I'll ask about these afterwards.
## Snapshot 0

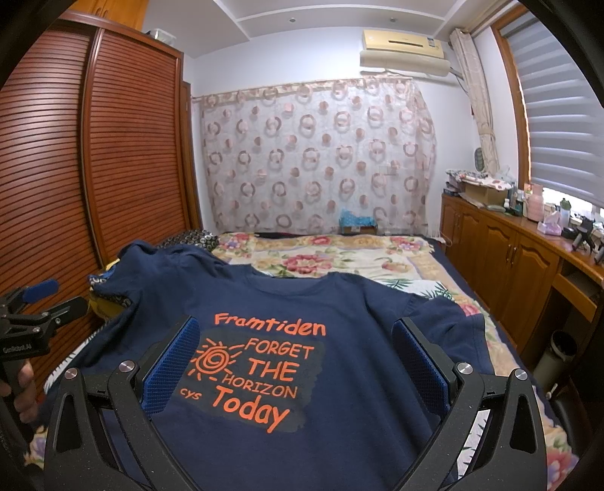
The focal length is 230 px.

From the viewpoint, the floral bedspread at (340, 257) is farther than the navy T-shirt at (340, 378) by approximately 1.0 m.
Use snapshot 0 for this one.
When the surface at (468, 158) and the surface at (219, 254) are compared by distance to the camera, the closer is the surface at (219, 254).
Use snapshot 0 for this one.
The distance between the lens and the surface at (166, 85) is 1.0 m.
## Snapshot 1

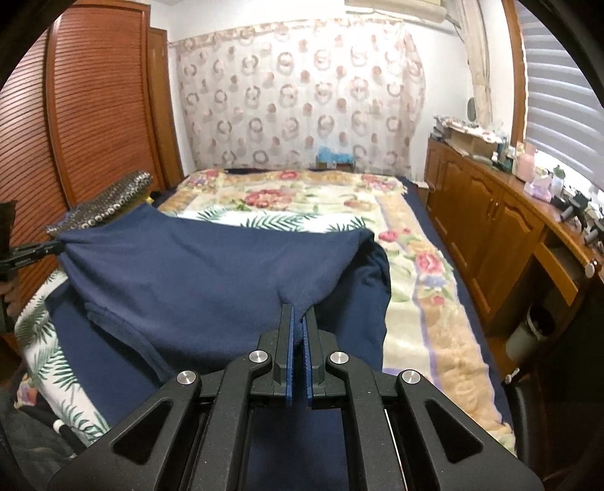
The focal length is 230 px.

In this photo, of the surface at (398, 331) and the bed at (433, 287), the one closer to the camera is the surface at (398, 331).
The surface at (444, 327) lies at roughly 0.5 m from the camera.
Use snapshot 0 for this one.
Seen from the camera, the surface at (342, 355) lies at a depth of 0.3 m.
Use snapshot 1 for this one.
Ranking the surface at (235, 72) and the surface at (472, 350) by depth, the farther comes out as the surface at (235, 72).
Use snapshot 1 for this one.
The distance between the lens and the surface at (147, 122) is 1.1 m.
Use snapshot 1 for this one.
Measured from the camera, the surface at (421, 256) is 0.7 m away.
